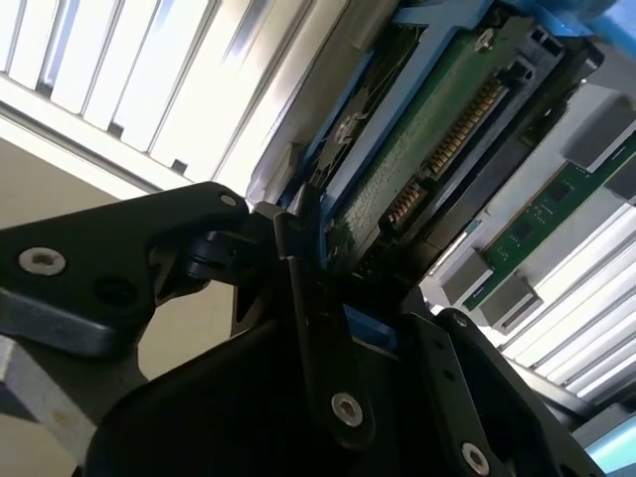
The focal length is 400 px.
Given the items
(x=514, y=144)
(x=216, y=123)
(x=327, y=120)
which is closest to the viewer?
(x=514, y=144)

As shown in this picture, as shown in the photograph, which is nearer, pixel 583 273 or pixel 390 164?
pixel 390 164

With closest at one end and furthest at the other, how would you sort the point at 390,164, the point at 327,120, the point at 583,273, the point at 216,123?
the point at 390,164
the point at 327,120
the point at 216,123
the point at 583,273

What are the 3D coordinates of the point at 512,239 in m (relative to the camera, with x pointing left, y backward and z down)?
(-0.124, -0.247, 0.002)

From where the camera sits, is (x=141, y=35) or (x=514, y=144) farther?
(x=141, y=35)

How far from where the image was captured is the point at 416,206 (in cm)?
10.4

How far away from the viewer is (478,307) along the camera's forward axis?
0.28 metres

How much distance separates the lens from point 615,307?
0.948ft

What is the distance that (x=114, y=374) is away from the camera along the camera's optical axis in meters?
0.07

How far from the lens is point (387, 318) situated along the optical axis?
0.368ft

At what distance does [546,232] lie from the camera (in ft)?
0.75

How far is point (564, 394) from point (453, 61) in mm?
350

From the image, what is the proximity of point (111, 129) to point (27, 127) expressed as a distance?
0.05 meters

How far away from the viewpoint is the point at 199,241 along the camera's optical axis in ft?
0.34

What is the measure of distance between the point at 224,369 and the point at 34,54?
23.6cm

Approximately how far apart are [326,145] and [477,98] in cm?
9.1

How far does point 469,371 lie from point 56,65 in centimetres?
25.6

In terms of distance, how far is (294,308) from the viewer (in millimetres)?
85

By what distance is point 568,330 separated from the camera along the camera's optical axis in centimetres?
30.3

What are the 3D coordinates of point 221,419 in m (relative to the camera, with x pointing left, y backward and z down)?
(0.015, -0.063, 0.030)

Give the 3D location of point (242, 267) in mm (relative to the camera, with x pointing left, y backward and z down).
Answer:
(21, -111, 9)

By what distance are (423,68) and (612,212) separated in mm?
202
